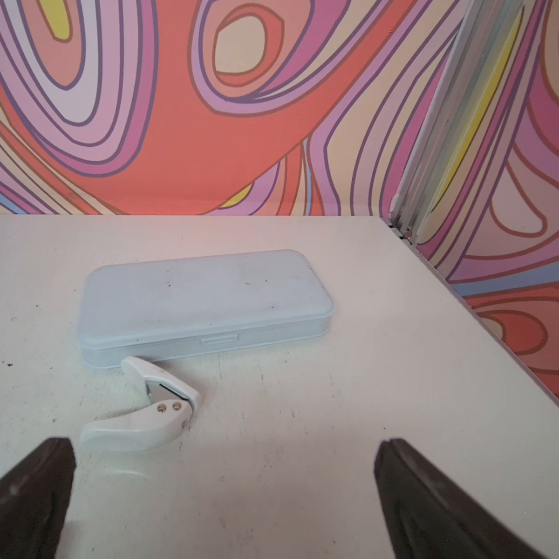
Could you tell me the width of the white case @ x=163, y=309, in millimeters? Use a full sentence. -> The white case @ x=163, y=309 has a width of 85 millimeters.
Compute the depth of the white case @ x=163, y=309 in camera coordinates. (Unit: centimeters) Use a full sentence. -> Along the camera's viewing axis, the white case @ x=163, y=309 is 23.9 centimeters out.
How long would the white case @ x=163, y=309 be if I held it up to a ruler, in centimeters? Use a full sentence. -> A ruler laid along the white case @ x=163, y=309 would read about 19.6 centimeters.
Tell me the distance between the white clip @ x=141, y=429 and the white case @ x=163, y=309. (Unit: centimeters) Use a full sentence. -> The segment joining the white clip @ x=141, y=429 and the white case @ x=163, y=309 has a length of 8.4 centimeters.
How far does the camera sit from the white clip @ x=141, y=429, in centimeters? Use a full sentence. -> Looking through the camera, the white clip @ x=141, y=429 is about 17.9 centimeters away.
